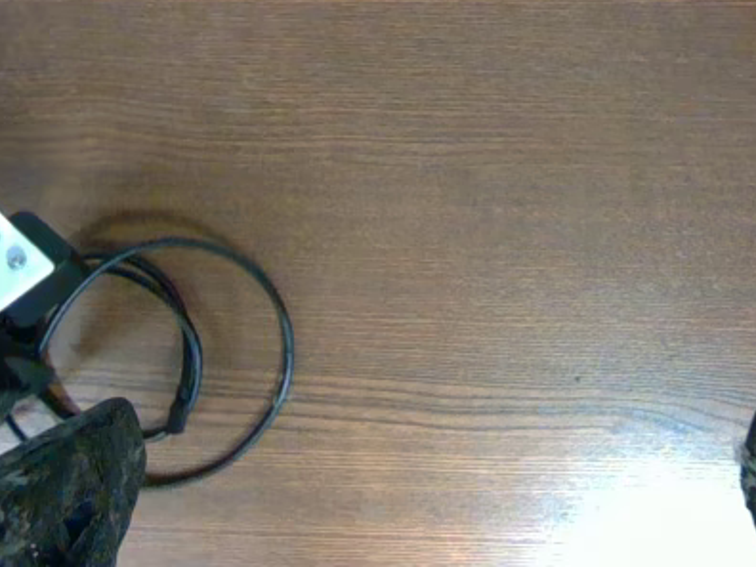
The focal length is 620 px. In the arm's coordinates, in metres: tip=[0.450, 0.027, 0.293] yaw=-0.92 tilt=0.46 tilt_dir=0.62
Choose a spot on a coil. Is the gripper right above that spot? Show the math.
Coil: pixel (287, 350)
Spot straight below the gripper: (437, 290)
Error right in the picture ≈ -0.096 m
Error up in the picture ≈ -0.039 m
Picture right, in the arm's axes = (cos(yaw), sin(yaw)) = (cos(-0.92), sin(-0.92)) = (0.606, -0.796)
Picture up, in the arm's axes = (-sin(yaw), cos(yaw)) = (0.796, 0.606)
Move = error right · picture right + error up · picture up = -0.096 · (0.606, -0.796) + (-0.039) · (0.796, 0.606) = (-0.089, 0.053) m
Goal = tip + move = (0.450, 0.027) + (-0.089, 0.053) = (0.361, 0.080) m
Length of the move = √((-0.089)² + 0.053²) = 0.104 m
Lined up (within 0.02 m)? 0.104 ≥ 0.02, so no
